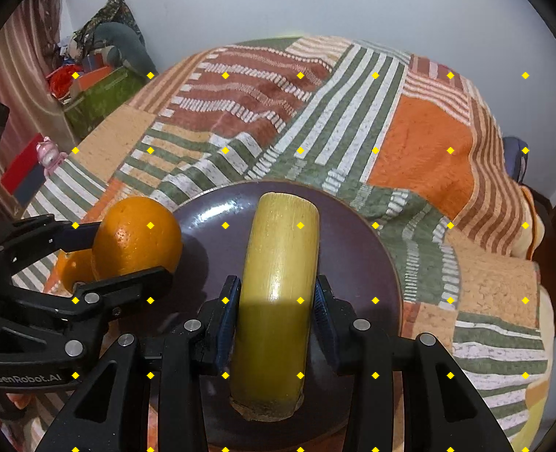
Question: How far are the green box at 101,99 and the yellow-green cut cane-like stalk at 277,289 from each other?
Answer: I'd say 142.2cm.

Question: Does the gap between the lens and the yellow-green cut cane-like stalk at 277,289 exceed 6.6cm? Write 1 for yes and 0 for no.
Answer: 1

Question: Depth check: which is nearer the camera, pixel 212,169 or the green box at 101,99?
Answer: Pretty sure it's pixel 212,169.

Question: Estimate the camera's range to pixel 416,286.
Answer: Approximately 13.1cm.

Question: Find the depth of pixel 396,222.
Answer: It's 17.8cm away.

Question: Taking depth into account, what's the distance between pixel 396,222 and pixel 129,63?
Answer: Just about 153.1cm.

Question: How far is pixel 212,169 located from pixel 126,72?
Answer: That's roughly 141.3cm.

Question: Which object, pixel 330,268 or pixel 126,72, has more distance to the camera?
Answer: Pixel 126,72, it's more distant.

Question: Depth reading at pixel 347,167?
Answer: The depth is 20.6cm.

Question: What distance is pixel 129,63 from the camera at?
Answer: Pixel 129,63 sits about 85.4cm away.

